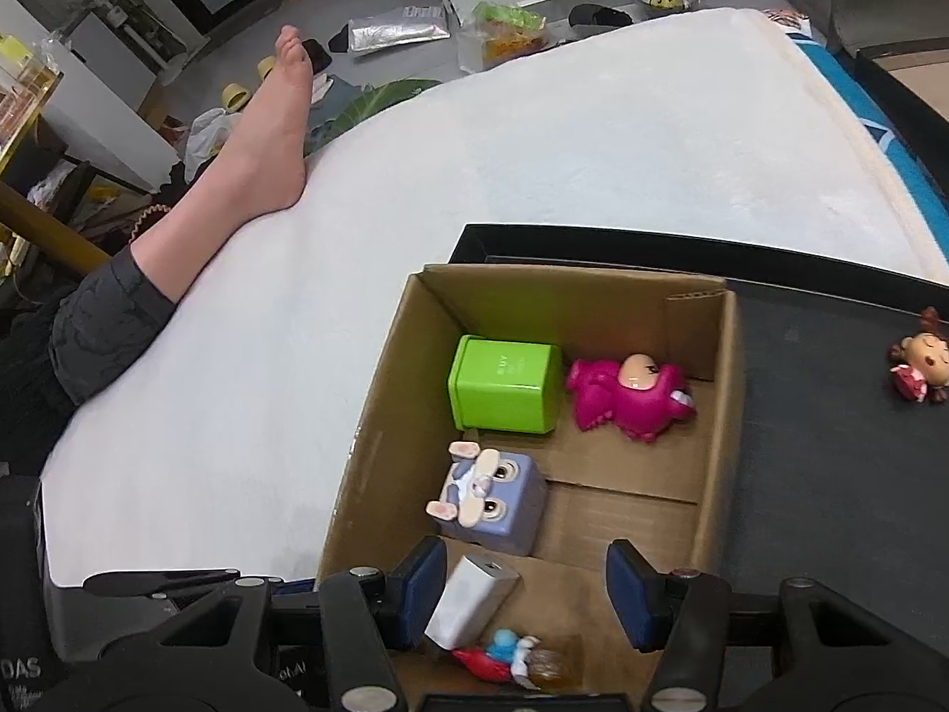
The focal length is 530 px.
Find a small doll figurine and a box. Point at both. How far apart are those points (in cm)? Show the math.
Small doll figurine: pixel (925, 356), depth ≈ 23.2 cm
Box: pixel (501, 385), depth ≈ 27.3 cm
Gap across the image ≈ 23.8 cm
Depth gap = 27.3 - 23.2 = 4.1 cm
Straight-line distance = √(gap across the image² + depth gap²) = √(23.8² + 4.1²) = 24.2 cm
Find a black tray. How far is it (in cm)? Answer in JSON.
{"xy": [928, 512], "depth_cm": 23.4}
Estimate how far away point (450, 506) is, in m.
0.267
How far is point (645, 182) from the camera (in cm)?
35.6
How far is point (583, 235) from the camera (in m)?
0.330
